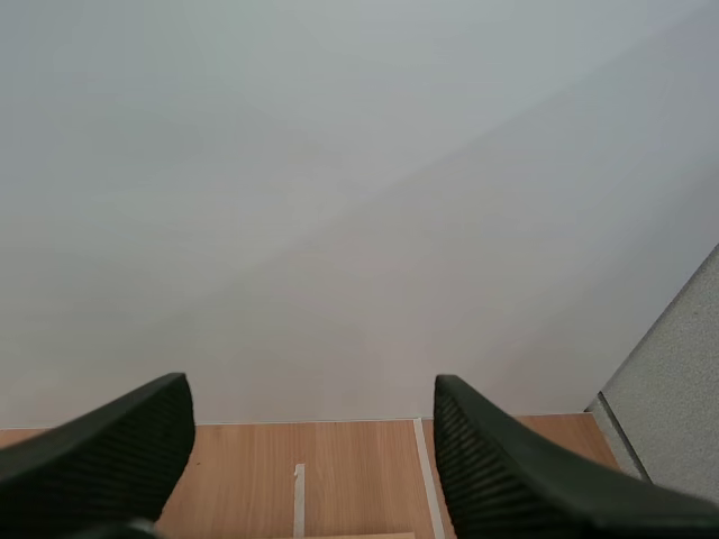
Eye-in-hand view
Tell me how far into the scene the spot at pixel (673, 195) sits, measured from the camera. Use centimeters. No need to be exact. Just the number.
39
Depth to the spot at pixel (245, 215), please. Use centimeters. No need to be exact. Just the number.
37
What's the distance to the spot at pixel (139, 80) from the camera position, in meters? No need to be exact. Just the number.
0.29
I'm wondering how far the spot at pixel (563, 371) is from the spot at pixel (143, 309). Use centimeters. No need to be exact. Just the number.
51
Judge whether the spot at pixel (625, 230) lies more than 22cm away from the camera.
yep
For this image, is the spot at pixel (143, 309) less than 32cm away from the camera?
nope
